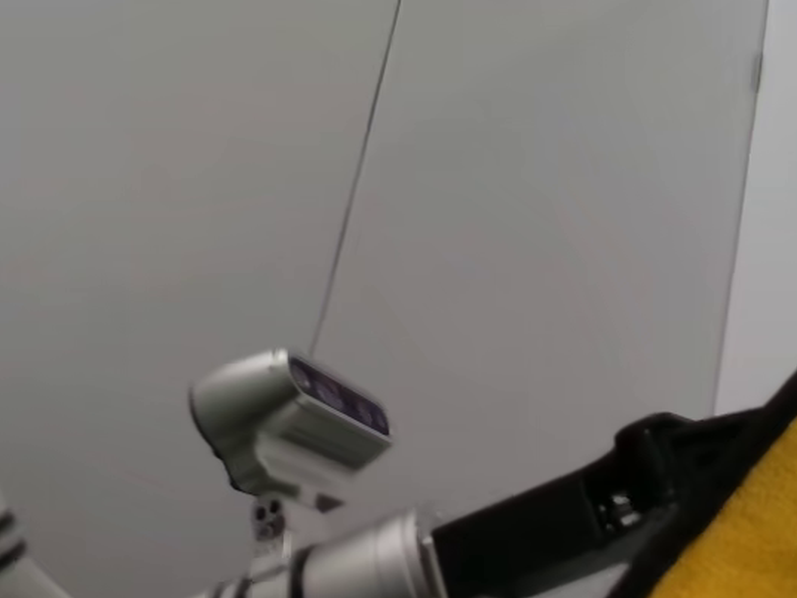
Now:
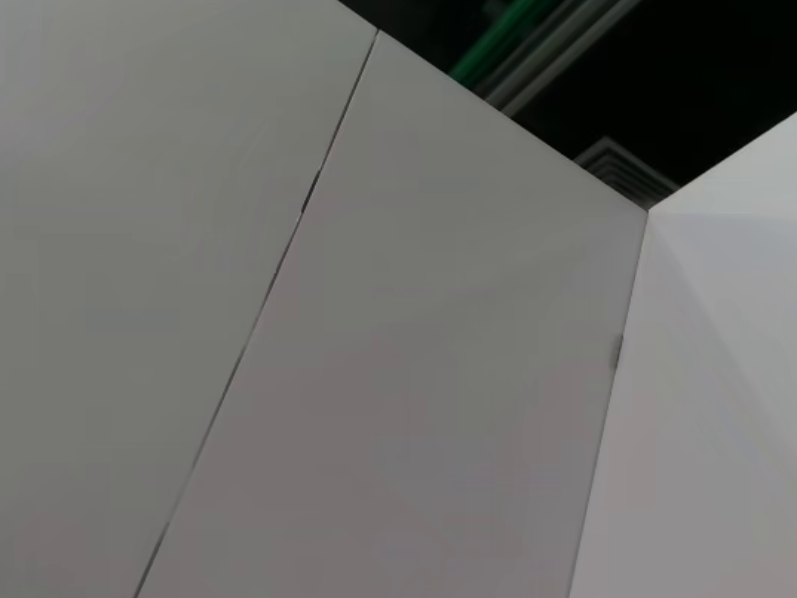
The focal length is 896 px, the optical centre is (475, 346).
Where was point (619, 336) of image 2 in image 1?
[761, 49]
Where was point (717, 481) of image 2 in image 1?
out of view
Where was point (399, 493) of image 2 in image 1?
[554, 226]
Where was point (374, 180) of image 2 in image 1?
out of view
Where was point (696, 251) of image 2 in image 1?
out of view
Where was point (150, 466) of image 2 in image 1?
[314, 208]
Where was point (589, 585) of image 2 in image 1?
[751, 307]
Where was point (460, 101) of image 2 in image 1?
out of view
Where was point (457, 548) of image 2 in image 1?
[616, 278]
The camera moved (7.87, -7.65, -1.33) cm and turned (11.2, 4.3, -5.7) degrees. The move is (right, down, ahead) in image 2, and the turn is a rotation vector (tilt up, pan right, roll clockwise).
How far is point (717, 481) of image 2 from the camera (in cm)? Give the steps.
Same point in image 1: out of view, so can't triangulate
Depth by eye ~ 76.6 cm
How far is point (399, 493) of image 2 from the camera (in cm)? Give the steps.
Same point in image 1: (554, 226)
Lens distortion: small
Without the rotation = (554, 226) rotated by (-11.2, -4.3, 5.7) degrees = (489, 407)
Parallax in x = 489 - 399 = 90 px
Pixels from centre = 489 - 475 = 14 px
Depth = (focal length * move right - pixels from centre * move ahead) / parallax = (896 * 7.87 - 14 * (-1.33)) / 90 = (7051.52 - (-18.62)) / 90 = 7070.14 / 90 = 78.6 cm
